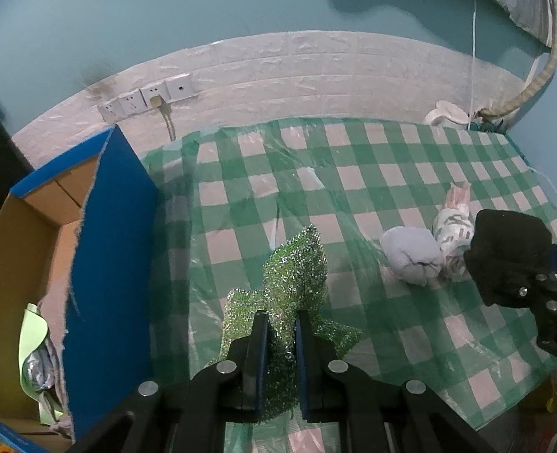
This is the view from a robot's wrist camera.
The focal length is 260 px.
1. Quick one: the point at (475, 308) nearer the lens than the point at (272, 138)? Format: JSON
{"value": true}
2. Between the point at (363, 262) and the point at (122, 301), which is further from where the shot was taken? Format: JSON
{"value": "point at (363, 262)"}
3. Identify whichever of the point at (205, 68) and the point at (81, 241) lies farther from the camera. Format: JSON
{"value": "point at (205, 68)"}
